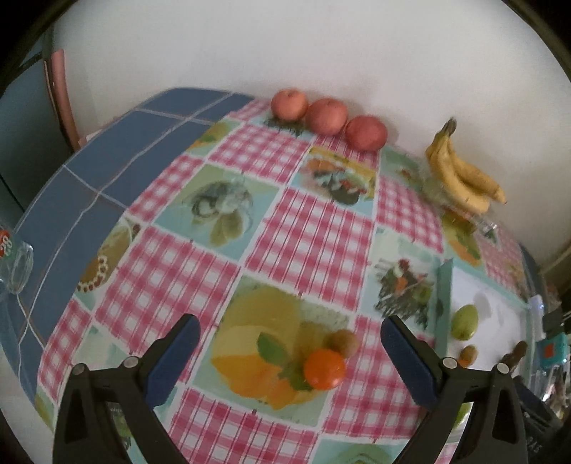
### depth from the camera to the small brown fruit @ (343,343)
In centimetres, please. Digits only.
17

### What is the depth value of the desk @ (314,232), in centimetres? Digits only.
25

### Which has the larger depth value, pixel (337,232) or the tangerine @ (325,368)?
pixel (337,232)

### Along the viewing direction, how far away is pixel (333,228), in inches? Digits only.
10

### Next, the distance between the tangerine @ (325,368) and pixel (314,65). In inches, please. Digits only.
20

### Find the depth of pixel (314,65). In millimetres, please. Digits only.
328

